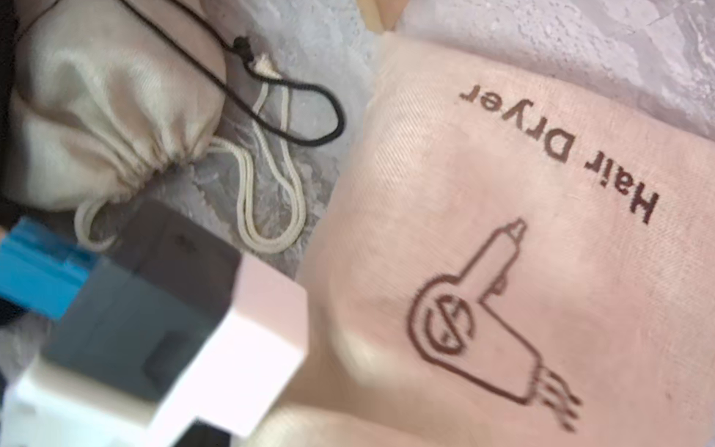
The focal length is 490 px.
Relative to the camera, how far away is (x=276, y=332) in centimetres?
10.7

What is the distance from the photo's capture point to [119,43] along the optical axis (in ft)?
0.840

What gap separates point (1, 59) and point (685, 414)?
335mm

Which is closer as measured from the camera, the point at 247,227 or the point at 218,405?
the point at 218,405

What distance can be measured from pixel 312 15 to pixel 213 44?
60 mm

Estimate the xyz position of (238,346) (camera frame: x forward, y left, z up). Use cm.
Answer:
(10.5, 2.3, -2.4)

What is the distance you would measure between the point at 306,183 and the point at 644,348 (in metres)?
0.192

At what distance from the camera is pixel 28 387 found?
0.103 meters

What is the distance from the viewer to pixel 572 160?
243 millimetres

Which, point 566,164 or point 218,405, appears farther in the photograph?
point 566,164

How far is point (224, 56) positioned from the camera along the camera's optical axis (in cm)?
31.4

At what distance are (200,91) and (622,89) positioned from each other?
220mm

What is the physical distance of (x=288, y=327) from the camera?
11.2 centimetres

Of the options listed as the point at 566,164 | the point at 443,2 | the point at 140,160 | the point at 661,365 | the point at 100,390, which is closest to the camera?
the point at 100,390

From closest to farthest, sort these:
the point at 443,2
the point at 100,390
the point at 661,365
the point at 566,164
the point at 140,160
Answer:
1. the point at 100,390
2. the point at 661,365
3. the point at 566,164
4. the point at 140,160
5. the point at 443,2

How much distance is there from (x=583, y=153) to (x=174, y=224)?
0.203 metres

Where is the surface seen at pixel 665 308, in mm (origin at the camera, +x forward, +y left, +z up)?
(214, -149, -38)

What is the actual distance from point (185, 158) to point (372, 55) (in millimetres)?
117

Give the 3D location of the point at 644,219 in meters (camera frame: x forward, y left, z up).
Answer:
(0.226, -0.144, 0.002)

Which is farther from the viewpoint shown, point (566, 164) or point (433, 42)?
point (433, 42)

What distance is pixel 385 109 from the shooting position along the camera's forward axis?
25.6cm

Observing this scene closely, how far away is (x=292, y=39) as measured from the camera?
31.0 centimetres

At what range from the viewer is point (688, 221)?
22.2 cm
